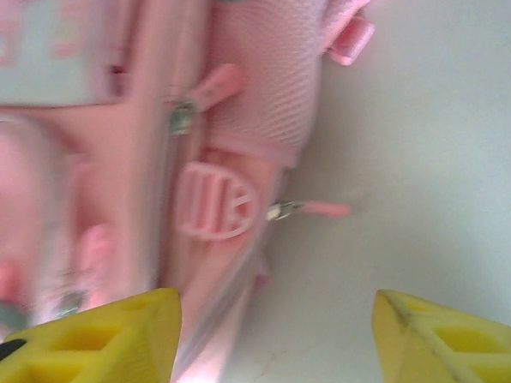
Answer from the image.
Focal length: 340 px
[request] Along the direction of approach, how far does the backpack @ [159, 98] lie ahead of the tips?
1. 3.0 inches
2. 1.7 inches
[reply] 1
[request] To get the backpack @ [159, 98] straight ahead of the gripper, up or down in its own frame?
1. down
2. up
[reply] 2
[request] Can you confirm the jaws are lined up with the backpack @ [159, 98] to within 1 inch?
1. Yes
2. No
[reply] 2
